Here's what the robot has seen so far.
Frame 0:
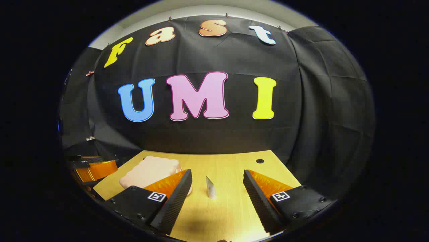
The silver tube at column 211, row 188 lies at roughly 0.343 meters from the camera.
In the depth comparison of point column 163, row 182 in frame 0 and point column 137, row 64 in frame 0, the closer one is point column 163, row 182 in frame 0.
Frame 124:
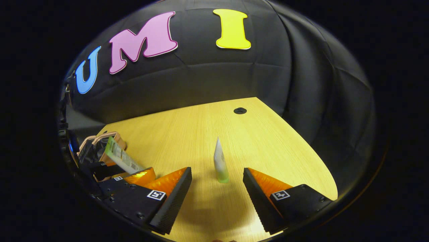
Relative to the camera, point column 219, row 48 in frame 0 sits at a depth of 0.527 meters.
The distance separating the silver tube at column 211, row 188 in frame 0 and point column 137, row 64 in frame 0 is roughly 0.913 meters.
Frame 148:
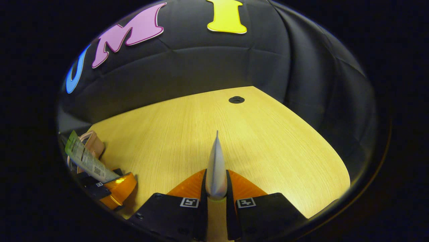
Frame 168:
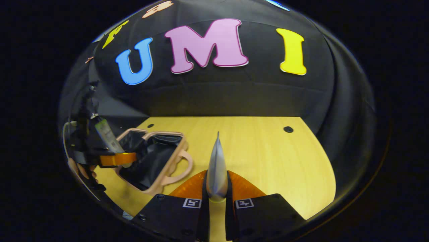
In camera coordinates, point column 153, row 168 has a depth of 0.334 meters.
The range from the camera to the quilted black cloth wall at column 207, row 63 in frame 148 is 0.356 meters.
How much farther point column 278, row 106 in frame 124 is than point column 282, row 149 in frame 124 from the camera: 0.364 meters.
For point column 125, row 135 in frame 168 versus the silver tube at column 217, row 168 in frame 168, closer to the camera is the silver tube at column 217, row 168 in frame 168.
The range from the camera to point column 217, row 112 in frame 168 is 0.615 meters.
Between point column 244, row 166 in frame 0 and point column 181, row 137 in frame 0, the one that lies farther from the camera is point column 181, row 137 in frame 0.
